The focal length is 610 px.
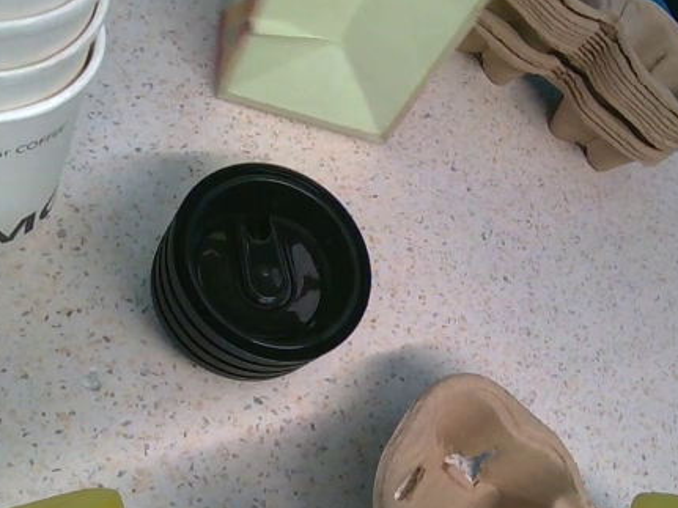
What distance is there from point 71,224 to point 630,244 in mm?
396

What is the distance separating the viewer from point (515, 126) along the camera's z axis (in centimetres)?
47.6

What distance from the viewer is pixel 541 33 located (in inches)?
16.49

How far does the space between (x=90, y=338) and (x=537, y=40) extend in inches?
13.80

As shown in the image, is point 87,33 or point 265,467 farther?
point 265,467

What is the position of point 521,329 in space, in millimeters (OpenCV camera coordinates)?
(115, 48, 379)

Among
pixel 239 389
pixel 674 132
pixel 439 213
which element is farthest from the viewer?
pixel 674 132

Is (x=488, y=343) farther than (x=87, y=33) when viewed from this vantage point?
Yes

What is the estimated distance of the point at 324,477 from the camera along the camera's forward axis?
0.282 m

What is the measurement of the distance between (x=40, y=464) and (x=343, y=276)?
0.479 feet

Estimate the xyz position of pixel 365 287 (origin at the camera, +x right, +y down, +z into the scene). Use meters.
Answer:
(0.012, 0.015, 0.276)

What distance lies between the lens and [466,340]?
356 mm

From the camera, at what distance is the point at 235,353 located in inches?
9.58

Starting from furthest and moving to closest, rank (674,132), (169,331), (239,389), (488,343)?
(674,132) → (488,343) → (239,389) → (169,331)

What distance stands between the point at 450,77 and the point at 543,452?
0.290 m

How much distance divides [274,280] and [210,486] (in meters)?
0.093

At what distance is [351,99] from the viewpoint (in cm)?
35.4

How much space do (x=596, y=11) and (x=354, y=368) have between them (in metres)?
0.291

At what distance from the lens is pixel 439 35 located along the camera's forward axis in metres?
0.302

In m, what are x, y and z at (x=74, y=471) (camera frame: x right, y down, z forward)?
(-0.105, 0.086, 0.241)

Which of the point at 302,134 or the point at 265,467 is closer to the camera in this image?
the point at 265,467

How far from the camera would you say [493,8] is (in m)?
0.432

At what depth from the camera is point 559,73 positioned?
44.9 cm
